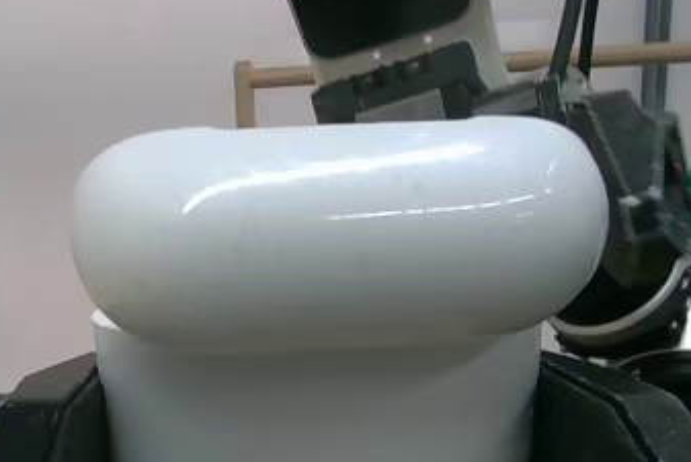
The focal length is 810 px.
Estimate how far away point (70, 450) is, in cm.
8.0
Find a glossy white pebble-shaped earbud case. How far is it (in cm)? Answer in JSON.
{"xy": [322, 298], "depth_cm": 7.5}
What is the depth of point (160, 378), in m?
0.09
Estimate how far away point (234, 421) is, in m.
0.09
